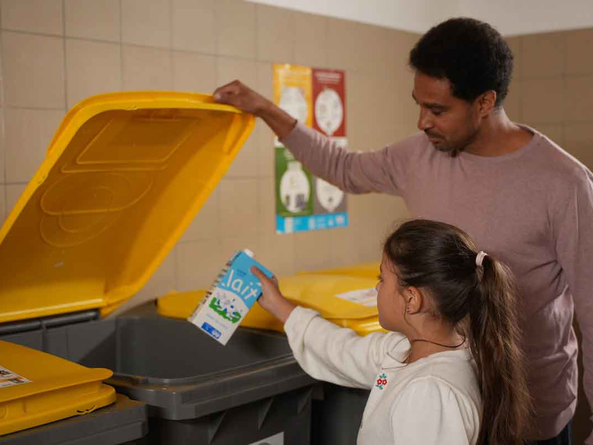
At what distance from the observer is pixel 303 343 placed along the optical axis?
1.88 meters

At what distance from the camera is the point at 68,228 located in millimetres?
2013

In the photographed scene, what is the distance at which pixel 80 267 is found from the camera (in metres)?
2.17

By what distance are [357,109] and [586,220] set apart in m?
1.77

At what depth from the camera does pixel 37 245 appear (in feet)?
6.49

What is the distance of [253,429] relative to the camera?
183 cm

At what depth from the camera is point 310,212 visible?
3197mm

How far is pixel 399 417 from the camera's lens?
1483 millimetres

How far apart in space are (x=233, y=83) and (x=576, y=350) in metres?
1.17

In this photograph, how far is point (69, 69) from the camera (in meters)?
2.32

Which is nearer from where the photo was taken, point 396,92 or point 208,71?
point 208,71

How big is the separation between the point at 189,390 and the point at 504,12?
9.90 ft

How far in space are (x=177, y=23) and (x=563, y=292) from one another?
1.56 meters

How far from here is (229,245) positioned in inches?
112

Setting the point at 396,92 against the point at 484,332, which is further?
the point at 396,92

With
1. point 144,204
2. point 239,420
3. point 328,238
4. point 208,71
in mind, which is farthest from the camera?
point 328,238

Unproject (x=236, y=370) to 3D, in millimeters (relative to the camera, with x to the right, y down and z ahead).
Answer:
(-141, 346, 1769)

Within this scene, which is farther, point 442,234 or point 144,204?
point 144,204

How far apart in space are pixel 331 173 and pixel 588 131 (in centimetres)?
197

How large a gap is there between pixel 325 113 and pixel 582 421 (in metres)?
1.94

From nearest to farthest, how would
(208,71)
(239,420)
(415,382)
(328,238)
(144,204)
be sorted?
(415,382) → (239,420) → (144,204) → (208,71) → (328,238)

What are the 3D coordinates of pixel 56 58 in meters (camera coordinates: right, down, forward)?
(-0.73, -0.50, 2.28)

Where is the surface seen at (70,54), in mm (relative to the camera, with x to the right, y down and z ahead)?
(-696, -517, 2318)
